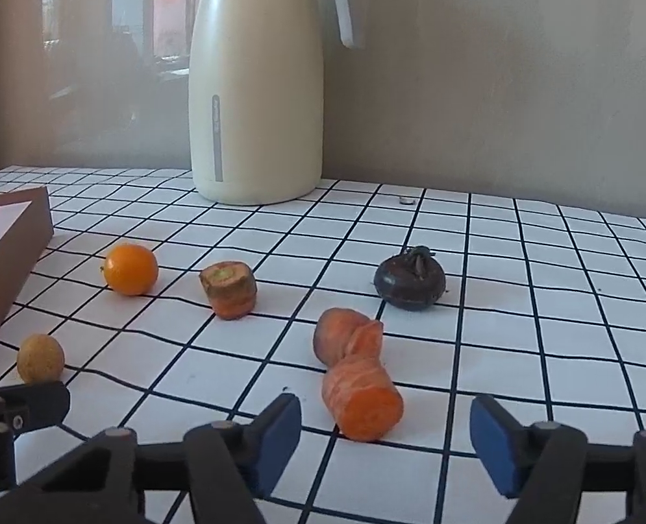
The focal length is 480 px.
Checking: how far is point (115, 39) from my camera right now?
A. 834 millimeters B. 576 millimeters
B.
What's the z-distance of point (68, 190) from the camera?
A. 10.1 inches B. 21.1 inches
B.
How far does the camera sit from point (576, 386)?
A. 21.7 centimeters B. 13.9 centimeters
A.
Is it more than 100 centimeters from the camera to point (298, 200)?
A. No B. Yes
A.
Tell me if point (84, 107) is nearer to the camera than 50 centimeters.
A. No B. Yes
A.
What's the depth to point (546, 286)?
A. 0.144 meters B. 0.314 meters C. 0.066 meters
B.
